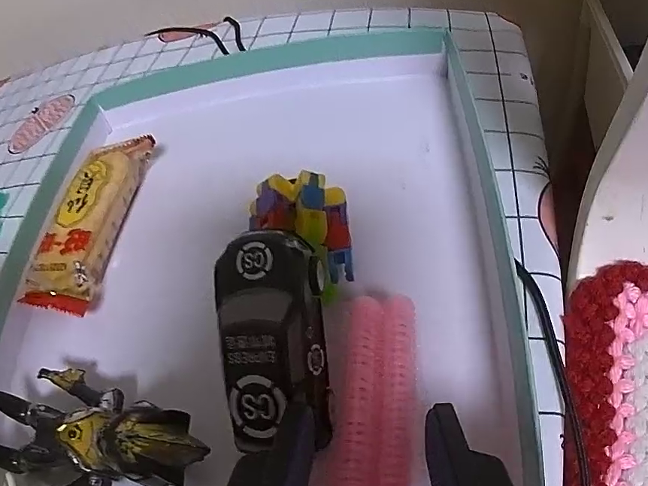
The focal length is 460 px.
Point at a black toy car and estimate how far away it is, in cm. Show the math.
Position in the image: (271, 277)
Edge pixels: (220, 342), (324, 337)
Span in the image = sqrt((324 - 220)**2 + (342 - 337)**2) = 104 px
Physical span ~ 3.2 cm
Depth = focal length * physical span / span in the image = 460 * 3.2 / 104 = 14.2 cm
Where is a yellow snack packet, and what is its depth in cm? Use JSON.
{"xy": [65, 271], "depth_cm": 18.0}
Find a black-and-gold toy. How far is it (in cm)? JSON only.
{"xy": [145, 444], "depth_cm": 12.5}
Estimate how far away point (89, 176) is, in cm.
20.3
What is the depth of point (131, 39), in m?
0.35
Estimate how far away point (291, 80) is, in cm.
24.9
